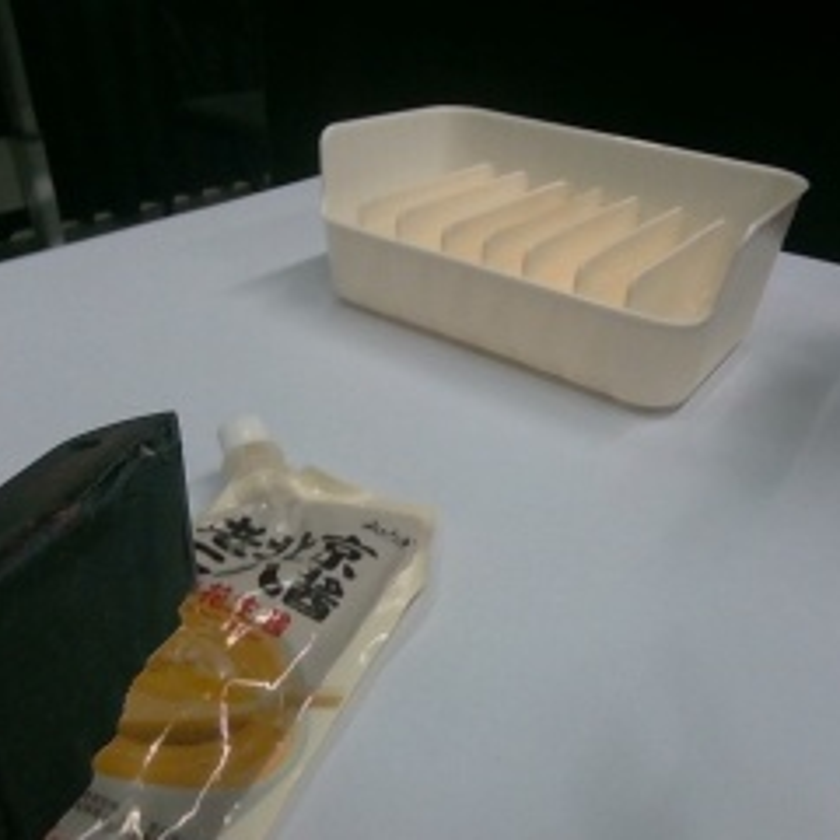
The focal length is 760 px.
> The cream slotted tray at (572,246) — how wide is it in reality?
23.7 centimeters.
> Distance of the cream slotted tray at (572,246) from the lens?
38.0 centimeters.
